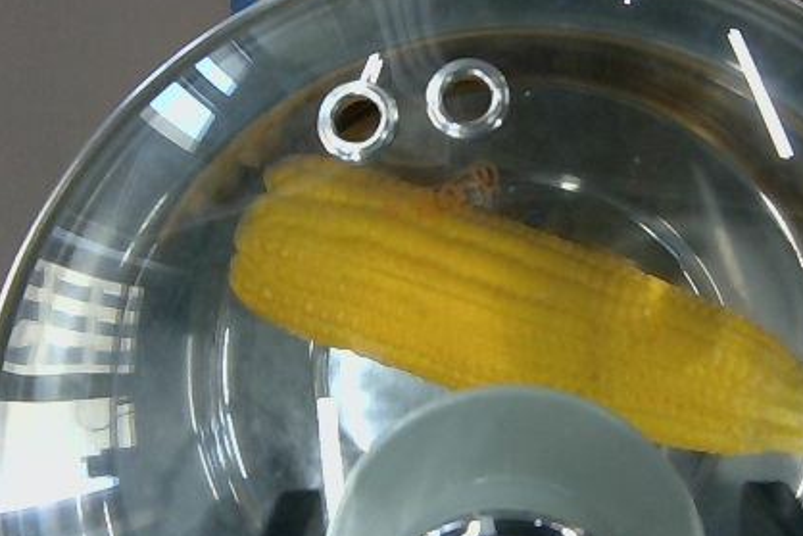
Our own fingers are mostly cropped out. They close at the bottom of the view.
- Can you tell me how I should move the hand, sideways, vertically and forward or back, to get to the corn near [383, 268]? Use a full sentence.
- For the tool tip to get to the corn near [383, 268], move it 3.3 centimetres left, 3.3 centimetres up and 7.3 centimetres forward.
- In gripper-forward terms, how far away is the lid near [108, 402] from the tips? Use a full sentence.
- The fingertips would draw even with the lid near [108, 402] after a forward move of 6.3 centimetres.
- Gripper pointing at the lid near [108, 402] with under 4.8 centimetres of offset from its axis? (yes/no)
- No.
